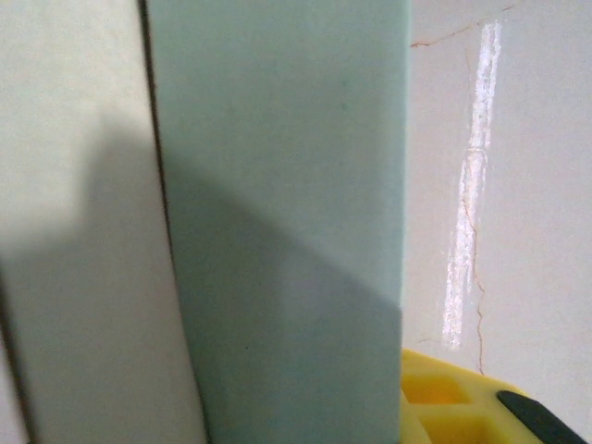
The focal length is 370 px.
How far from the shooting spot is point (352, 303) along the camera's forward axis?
0.179ft

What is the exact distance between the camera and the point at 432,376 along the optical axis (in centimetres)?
7.1

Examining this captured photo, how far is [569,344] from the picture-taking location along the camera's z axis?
188 mm

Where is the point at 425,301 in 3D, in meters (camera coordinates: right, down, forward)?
(0.067, 0.041, 0.188)

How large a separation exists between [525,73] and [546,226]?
74 mm

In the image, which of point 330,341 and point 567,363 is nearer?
point 330,341

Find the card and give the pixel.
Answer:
(277, 185)

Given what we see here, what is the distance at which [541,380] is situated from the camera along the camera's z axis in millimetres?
192

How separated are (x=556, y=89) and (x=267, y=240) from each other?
180 millimetres

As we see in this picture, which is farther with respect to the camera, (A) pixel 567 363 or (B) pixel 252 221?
(A) pixel 567 363

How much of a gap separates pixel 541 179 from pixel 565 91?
0.042m

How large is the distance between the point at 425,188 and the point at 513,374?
0.368ft

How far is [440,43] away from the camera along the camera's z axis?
0.167 meters

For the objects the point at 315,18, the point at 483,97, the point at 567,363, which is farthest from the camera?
the point at 567,363

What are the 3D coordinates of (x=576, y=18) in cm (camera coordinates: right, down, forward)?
(12.6, -9.1, 16.2)

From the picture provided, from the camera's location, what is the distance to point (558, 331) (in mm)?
187

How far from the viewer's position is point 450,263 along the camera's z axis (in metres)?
0.184

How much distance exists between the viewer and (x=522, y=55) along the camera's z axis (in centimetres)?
16.6
